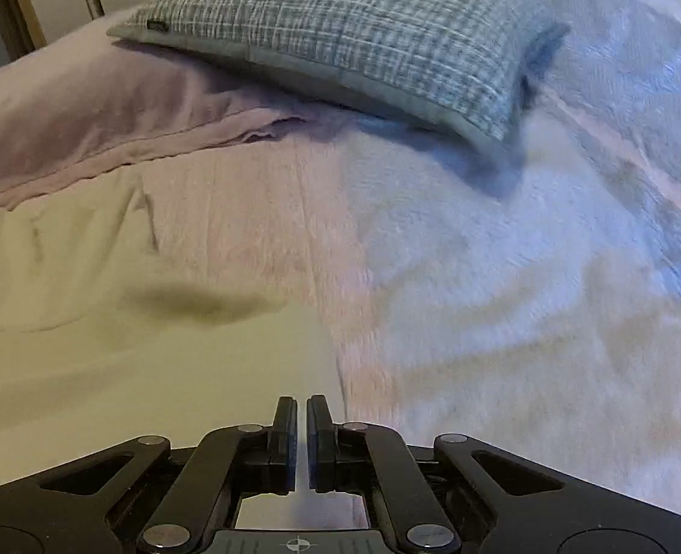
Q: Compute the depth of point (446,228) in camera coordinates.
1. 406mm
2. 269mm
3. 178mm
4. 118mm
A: 2
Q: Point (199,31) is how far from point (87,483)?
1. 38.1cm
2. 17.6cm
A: 1
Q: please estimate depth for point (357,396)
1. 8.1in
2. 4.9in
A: 1
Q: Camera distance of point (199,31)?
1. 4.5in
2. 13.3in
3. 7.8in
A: 2
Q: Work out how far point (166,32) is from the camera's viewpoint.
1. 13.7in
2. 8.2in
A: 1
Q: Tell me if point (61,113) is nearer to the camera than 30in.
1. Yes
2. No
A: 1
